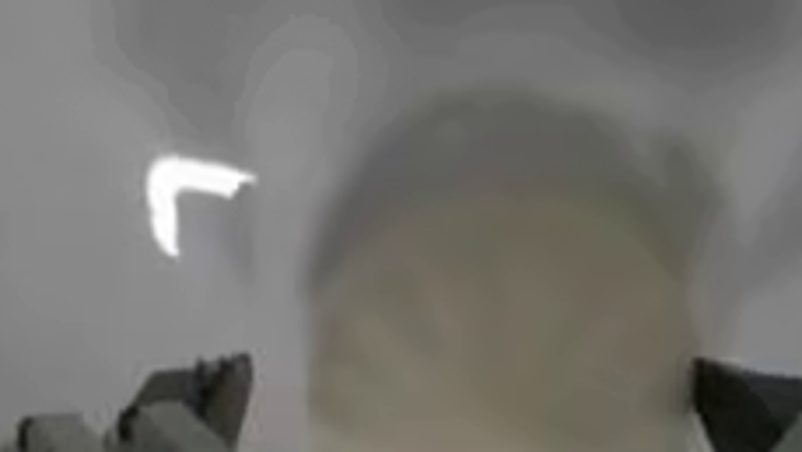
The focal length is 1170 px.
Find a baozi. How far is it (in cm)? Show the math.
Position in the image: (502, 310)
Opposite edges: (313, 338), (695, 338)
Size in pixels = 695 - 313 = 382 px
True size ≈ 8.3 cm
Depth = focal length × true size / size in pixels = 1170 × 8.3 / 382 = 25.4 cm
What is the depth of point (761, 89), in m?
0.243
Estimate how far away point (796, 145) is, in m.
0.244
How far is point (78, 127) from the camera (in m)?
0.244
